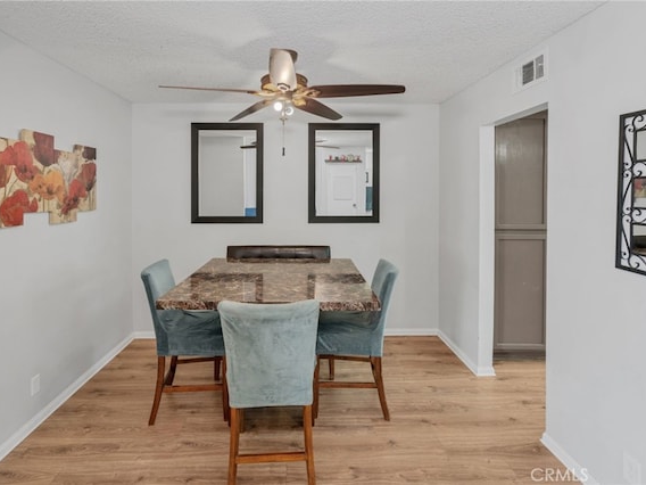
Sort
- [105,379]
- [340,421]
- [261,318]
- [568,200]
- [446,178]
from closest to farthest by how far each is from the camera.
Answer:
[261,318], [568,200], [340,421], [105,379], [446,178]

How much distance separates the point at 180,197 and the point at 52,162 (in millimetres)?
1695

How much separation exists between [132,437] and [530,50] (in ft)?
10.8

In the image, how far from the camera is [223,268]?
359 cm

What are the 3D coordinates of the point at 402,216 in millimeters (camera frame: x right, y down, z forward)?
(801, -259, 4919)

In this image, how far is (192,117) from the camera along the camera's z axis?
4.79 m

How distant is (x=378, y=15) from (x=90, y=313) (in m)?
3.04

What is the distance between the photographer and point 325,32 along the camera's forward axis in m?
2.73

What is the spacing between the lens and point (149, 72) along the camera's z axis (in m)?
3.59

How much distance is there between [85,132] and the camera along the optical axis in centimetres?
374

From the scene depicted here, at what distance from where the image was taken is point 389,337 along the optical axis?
16.1 feet

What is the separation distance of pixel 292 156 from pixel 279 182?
29 cm

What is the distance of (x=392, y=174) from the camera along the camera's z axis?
4.89m

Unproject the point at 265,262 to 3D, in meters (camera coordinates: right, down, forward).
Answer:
(-0.46, 0.16, 3.92)

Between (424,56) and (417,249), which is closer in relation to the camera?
(424,56)

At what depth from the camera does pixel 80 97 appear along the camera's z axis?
11.9 feet

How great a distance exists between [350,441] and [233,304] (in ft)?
3.91

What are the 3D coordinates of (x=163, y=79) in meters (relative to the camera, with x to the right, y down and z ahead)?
(-1.23, -1.26, 3.78)

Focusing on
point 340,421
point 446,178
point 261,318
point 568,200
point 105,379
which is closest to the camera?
point 261,318

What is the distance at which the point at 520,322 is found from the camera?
4179mm

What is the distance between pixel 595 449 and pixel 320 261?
7.54ft

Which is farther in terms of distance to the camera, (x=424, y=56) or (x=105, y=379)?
(x=105, y=379)

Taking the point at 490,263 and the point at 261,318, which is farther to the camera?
the point at 490,263
